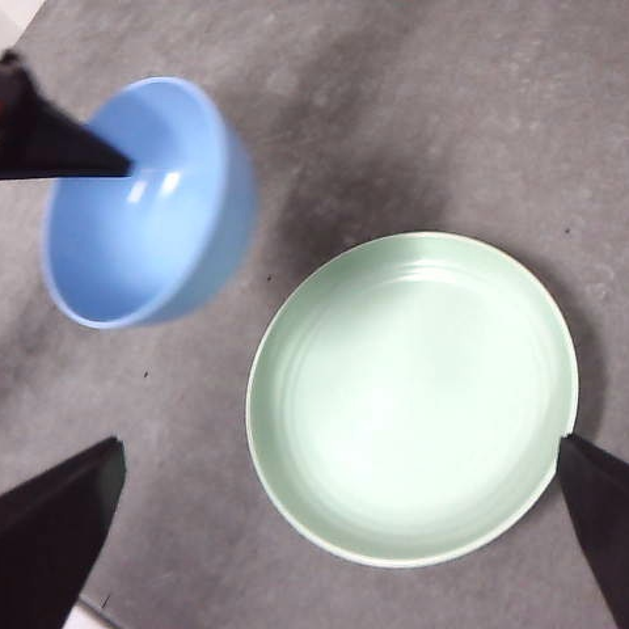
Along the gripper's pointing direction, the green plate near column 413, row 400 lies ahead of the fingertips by 8.2 inches.
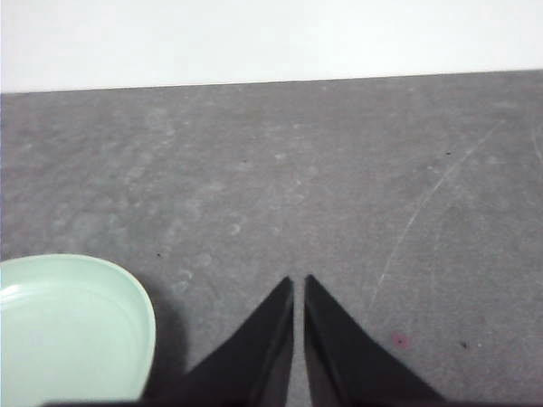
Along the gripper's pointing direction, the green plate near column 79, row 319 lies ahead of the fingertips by 4.7 inches.
